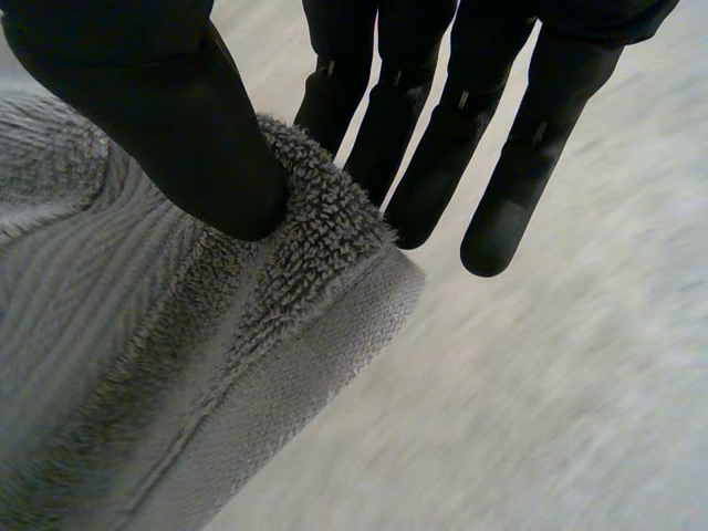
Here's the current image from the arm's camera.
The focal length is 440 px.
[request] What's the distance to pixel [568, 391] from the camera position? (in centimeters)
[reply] 49.8 cm.
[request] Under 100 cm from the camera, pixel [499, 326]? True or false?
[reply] True.
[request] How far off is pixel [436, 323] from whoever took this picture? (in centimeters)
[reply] 50.4 cm.
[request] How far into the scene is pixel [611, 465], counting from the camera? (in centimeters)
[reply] 48.8 cm.
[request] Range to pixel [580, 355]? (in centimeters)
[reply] 50.4 cm.
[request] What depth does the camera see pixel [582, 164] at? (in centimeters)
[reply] 53.6 cm.
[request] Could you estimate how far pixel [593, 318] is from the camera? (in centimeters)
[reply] 51.2 cm.
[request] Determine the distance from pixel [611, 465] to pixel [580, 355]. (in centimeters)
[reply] 12.5 cm.
